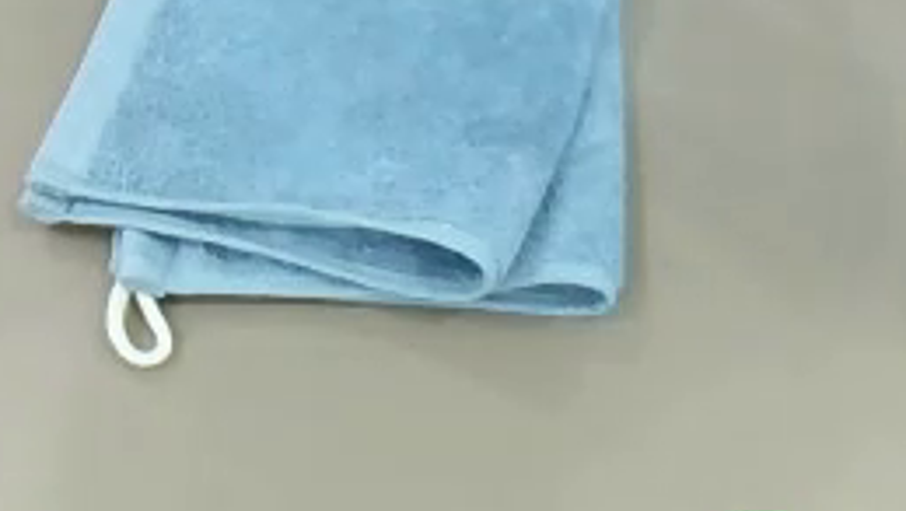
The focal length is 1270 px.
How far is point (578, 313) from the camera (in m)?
0.415
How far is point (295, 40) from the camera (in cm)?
47.4
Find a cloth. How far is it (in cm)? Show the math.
Pixel: (376, 124)
Edges: (73, 82), (622, 107)
Apparent size = sqrt((622 - 73)**2 + (107 - 82)**2) = 550 px
Actual size ~ 19.7 cm
Distance = focal length * actual size / apparent size = 1270 * 19.7 / 550 = 45.5 cm
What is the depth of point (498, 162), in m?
0.442
